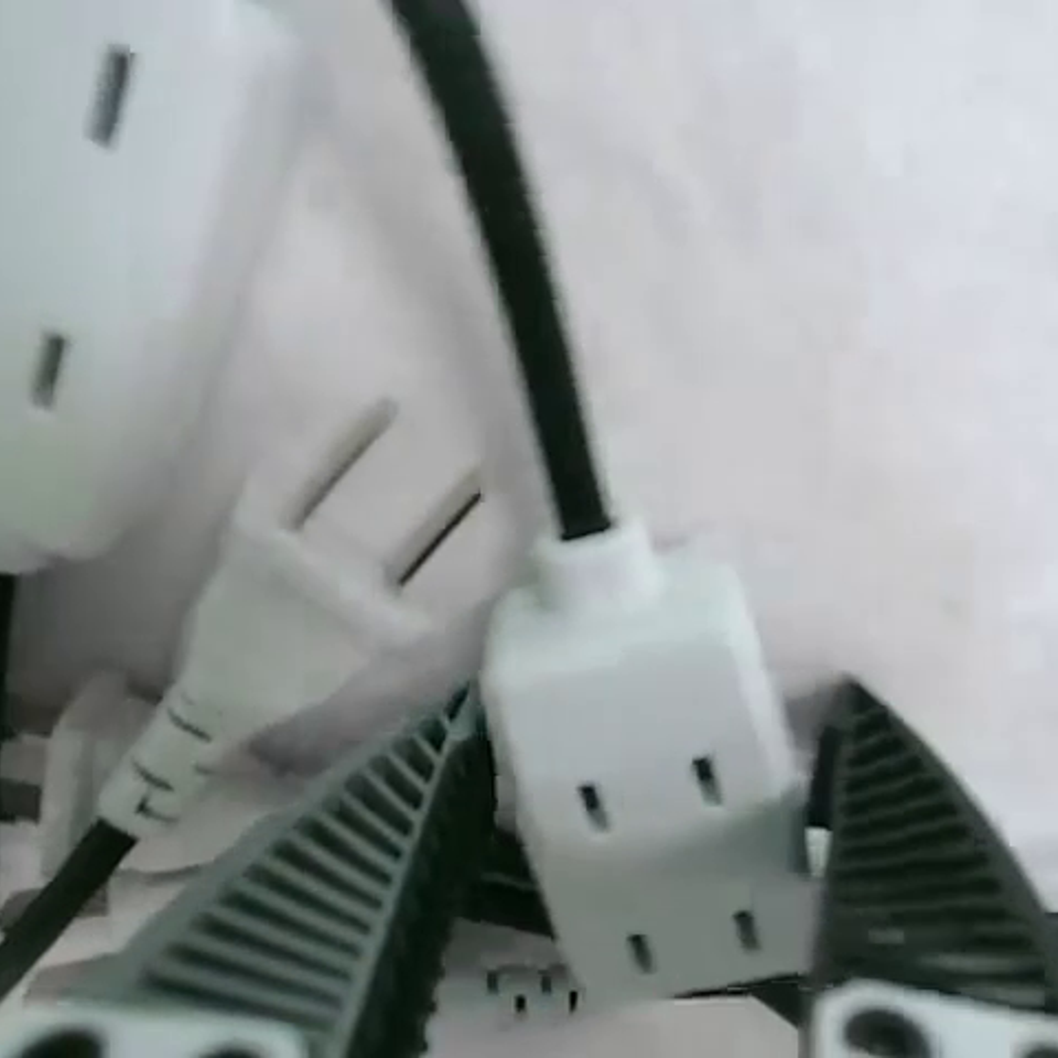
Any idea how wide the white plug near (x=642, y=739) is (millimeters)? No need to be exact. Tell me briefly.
Something like 30mm.
